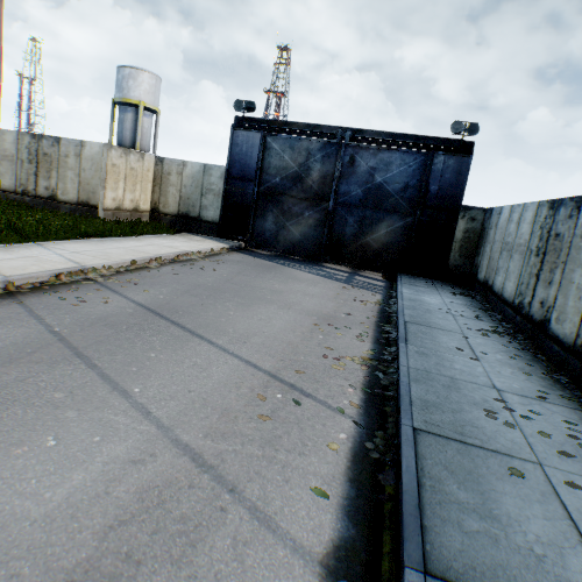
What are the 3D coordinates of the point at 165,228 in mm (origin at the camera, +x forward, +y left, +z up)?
(18567, 6279, 3185)

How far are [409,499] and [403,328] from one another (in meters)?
5.31

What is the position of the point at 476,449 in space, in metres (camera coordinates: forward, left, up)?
(4.26, -2.06, -1.74)

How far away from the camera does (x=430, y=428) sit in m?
4.52

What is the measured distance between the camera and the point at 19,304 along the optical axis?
6.75 m

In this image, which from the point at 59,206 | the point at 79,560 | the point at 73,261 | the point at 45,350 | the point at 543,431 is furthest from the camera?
the point at 59,206

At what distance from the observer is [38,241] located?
1106cm

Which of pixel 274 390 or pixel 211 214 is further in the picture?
pixel 211 214

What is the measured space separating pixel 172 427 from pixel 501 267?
11.4 m

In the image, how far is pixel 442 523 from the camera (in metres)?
3.17

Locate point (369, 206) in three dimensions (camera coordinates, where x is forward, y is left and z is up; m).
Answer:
(16.83, -3.61, 3.93)

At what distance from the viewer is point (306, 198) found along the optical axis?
17.5 metres

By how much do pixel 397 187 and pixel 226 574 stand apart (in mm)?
15970

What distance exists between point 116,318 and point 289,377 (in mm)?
3441

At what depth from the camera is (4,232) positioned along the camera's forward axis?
11566 mm

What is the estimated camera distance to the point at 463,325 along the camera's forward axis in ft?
31.3

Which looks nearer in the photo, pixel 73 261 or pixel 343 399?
pixel 343 399

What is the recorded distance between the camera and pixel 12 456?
3395mm

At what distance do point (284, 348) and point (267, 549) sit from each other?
389 cm

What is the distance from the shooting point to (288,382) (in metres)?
5.52

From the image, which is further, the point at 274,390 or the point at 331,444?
the point at 274,390

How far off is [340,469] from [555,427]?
10.5 ft

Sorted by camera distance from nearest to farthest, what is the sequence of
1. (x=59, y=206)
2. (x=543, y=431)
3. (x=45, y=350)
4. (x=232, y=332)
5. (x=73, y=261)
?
1. (x=543, y=431)
2. (x=45, y=350)
3. (x=232, y=332)
4. (x=73, y=261)
5. (x=59, y=206)
